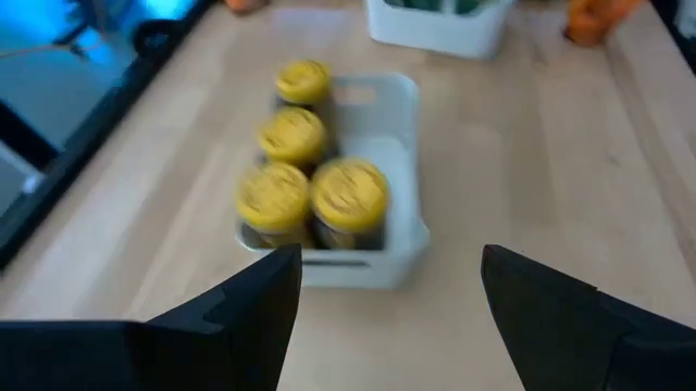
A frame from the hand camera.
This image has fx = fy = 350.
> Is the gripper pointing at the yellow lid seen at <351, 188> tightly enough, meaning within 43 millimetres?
yep
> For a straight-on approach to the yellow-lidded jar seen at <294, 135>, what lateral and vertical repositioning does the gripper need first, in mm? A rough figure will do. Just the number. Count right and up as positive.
-53, 11
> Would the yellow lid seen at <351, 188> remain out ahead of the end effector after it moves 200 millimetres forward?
nope
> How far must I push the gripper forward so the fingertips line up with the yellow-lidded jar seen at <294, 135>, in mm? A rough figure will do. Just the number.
163
